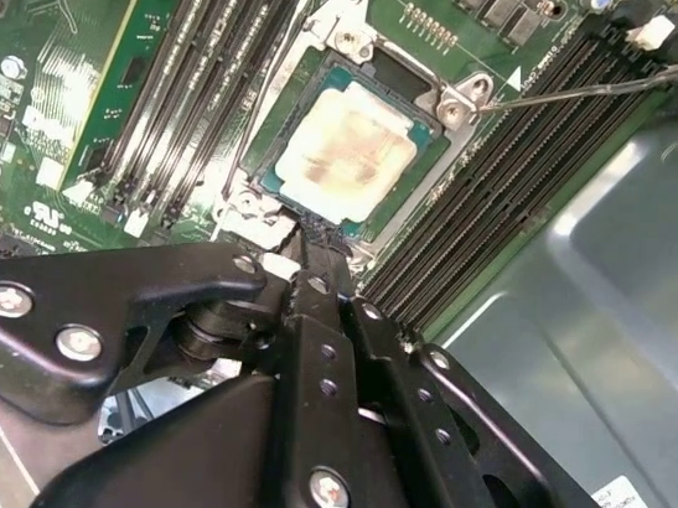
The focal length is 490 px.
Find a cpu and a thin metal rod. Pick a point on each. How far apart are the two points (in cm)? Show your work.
Cpu: pixel (350, 148), depth ~ 18.3 cm
Thin metal rod: pixel (584, 92), depth ~ 16.7 cm
Difference in the image plane ~ 8.0 cm
Depth difference = 18.3 - 16.7 = 1.6 cm
Distance = sqrt(difference in the image plane**2 + depth difference**2) = sqrt(8.0**2 + 1.6**2) = 8.2 cm
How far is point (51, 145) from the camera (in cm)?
19.2
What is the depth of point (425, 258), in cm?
21.3
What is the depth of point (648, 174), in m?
0.179
